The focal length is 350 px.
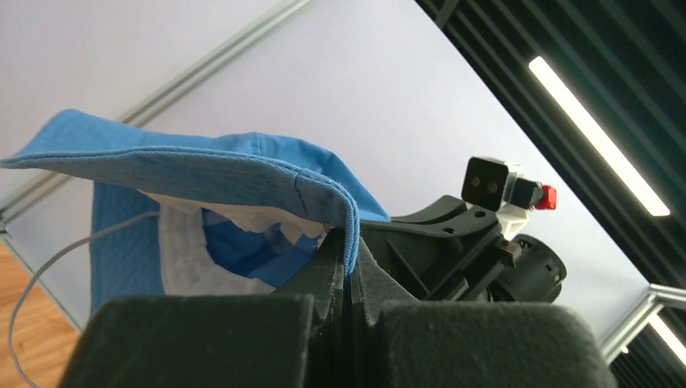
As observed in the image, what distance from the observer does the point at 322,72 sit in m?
0.76

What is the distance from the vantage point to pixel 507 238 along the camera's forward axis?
0.27 meters

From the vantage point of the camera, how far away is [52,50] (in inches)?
24.22

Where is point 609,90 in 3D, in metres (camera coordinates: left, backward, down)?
(-1.491, -1.974, -0.610)

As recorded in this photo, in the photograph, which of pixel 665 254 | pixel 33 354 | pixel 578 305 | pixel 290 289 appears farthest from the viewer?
pixel 665 254

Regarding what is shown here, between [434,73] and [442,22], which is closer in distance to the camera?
[434,73]

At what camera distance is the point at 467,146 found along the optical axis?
790 mm

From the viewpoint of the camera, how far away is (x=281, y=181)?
0.13m

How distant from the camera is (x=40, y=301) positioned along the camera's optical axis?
55.9 cm

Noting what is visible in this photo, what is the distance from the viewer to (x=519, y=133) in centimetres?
80.9

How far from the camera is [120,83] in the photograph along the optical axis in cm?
66.4

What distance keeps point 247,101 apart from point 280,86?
0.252 ft

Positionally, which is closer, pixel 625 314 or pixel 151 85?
pixel 151 85

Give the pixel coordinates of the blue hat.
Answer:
[202, 166]

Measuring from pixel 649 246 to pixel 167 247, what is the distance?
10.501 feet

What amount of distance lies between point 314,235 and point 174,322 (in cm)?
13.3

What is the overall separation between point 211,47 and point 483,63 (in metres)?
2.37

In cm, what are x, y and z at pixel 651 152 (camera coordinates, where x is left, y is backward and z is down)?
(-177.7, -202.5, -26.5)
